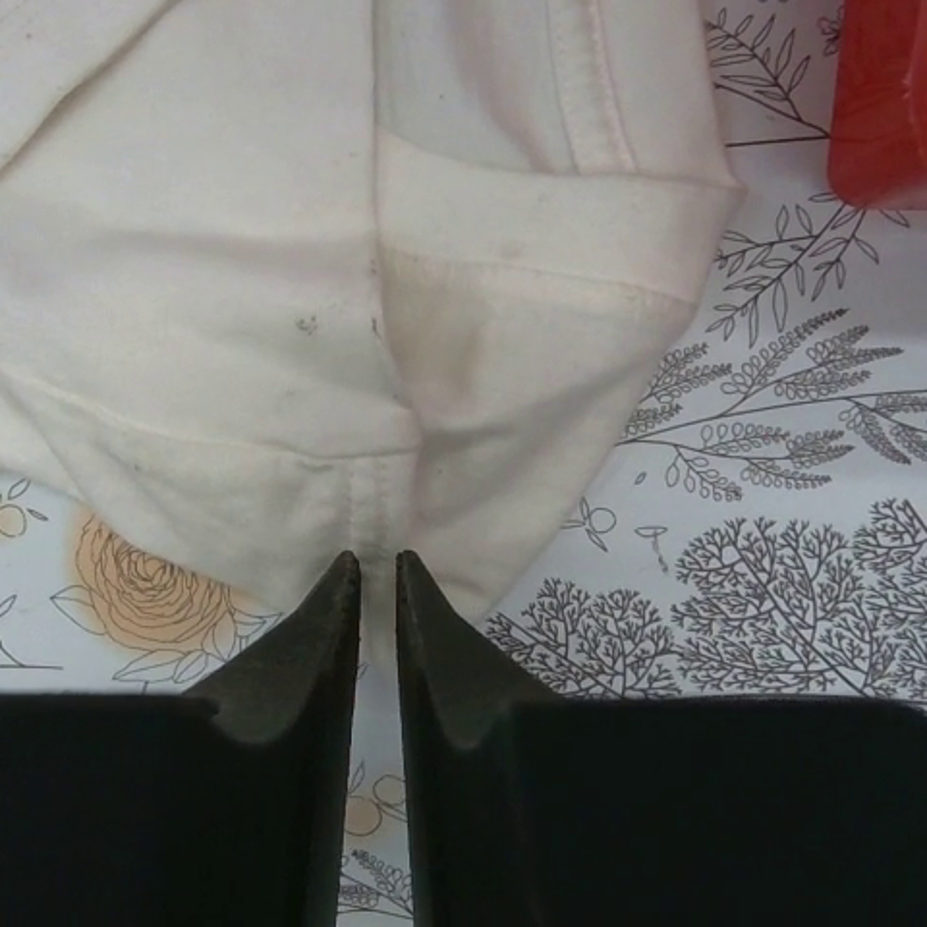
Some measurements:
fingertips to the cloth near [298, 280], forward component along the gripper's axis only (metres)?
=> Roughly 0.042 m.
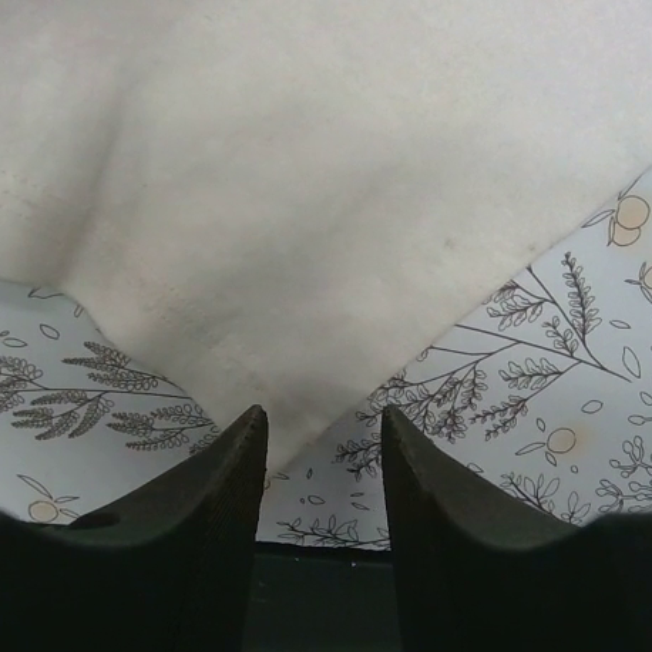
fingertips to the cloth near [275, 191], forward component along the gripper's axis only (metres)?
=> Roughly 0.040 m.
